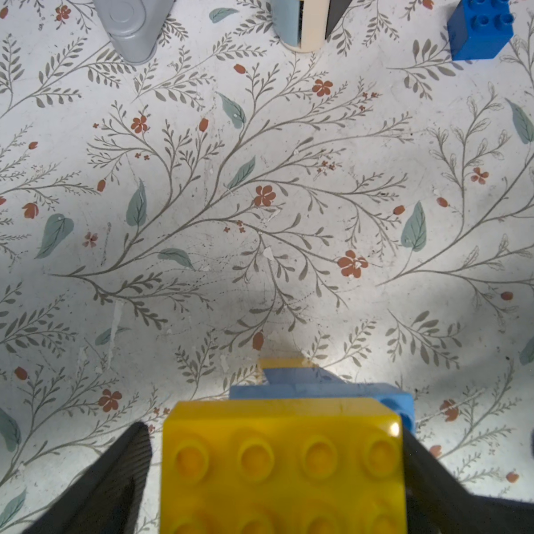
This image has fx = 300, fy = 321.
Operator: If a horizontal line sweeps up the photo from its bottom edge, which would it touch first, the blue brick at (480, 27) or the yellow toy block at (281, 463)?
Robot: the yellow toy block
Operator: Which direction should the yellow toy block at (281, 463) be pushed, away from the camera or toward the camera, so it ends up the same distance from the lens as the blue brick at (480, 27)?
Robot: away from the camera
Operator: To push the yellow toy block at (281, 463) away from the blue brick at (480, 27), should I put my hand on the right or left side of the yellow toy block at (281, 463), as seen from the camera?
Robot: right
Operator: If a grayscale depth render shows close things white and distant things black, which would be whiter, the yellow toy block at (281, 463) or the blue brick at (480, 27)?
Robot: the yellow toy block
